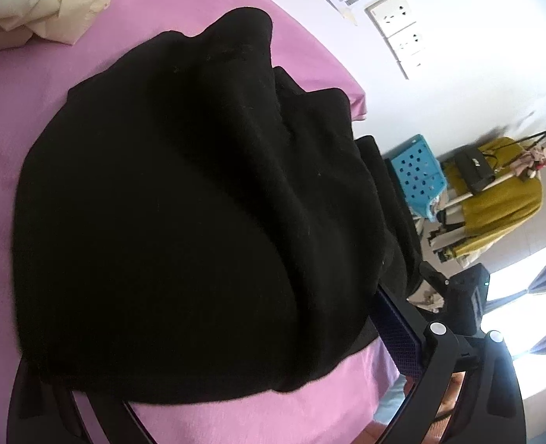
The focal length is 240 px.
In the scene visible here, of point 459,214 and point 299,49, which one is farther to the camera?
point 459,214

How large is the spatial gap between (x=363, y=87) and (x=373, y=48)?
119mm

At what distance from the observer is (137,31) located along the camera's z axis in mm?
139

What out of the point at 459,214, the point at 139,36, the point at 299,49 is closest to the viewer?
the point at 139,36

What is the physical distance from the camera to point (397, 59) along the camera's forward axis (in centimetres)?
39.4

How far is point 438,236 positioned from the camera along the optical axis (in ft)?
2.828

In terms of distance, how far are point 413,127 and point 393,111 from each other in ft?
0.488

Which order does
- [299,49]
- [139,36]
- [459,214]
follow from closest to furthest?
[139,36]
[299,49]
[459,214]

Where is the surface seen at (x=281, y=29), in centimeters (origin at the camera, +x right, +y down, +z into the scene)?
(1.6, -31.1, 30.4)

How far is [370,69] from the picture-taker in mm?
427

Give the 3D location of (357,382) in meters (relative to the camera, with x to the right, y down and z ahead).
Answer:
(0.097, 0.184, 0.221)

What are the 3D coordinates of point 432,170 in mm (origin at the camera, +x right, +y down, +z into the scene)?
(536, -167, 673)

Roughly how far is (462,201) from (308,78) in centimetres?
84.1

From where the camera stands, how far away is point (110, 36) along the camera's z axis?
0.116 meters

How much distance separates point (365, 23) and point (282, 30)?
16.4 cm

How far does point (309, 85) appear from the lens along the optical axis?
432 millimetres

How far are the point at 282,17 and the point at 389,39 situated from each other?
0.230 meters

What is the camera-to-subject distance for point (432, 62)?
391 millimetres

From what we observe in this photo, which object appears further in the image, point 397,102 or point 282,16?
point 397,102

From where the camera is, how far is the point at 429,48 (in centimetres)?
35.1

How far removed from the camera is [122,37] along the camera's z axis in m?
0.126

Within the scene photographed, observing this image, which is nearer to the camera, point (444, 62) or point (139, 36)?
point (139, 36)
